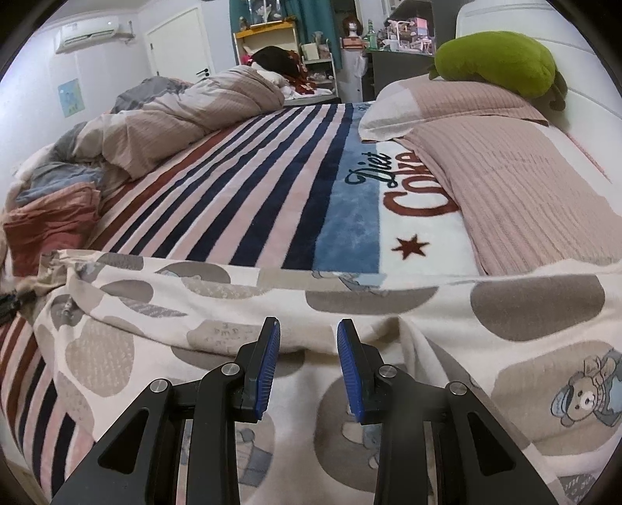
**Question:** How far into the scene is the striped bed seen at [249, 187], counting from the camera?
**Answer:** About 15.1 in

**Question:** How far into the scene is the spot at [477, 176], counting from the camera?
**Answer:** About 8.5 in

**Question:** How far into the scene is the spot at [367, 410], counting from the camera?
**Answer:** About 2.5 in

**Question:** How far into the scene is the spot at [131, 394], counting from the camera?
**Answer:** About 5.5 in

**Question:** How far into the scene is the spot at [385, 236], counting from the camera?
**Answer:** About 9.7 in

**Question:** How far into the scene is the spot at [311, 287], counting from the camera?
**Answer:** About 7.6 in

